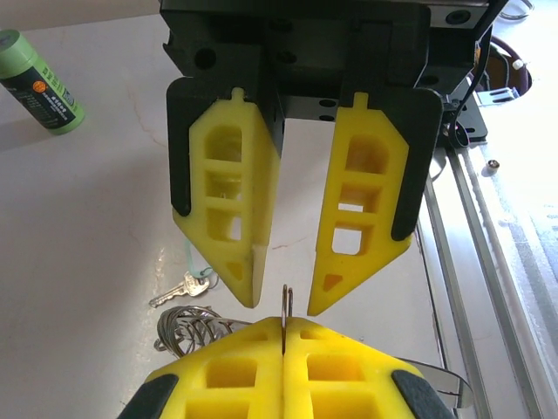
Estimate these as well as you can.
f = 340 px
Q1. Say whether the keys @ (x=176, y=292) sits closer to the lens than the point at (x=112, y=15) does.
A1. yes

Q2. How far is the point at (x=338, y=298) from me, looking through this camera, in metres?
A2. ~0.100m

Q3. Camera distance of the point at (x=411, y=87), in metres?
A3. ~0.084m

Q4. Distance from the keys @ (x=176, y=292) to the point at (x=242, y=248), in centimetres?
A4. ~21.0cm

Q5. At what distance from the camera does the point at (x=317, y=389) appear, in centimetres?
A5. ~6.0cm

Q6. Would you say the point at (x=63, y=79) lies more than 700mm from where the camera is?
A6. no

